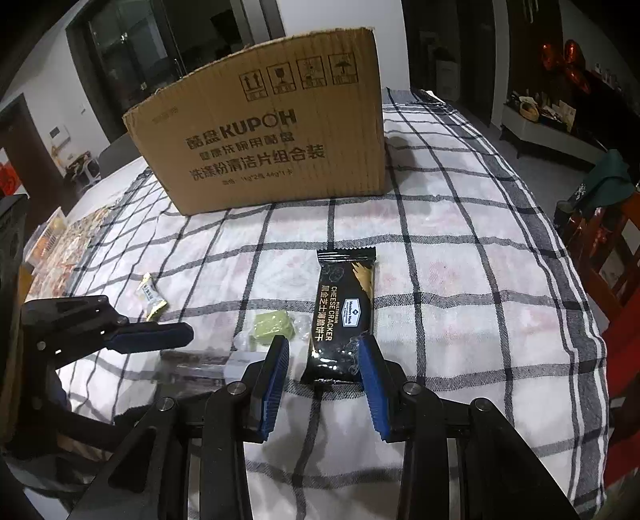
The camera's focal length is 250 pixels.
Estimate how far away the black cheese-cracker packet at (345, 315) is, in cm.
15.4
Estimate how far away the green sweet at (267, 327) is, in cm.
15.9
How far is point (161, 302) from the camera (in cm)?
18.2
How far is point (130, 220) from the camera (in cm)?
31.0
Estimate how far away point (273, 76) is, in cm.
12.6
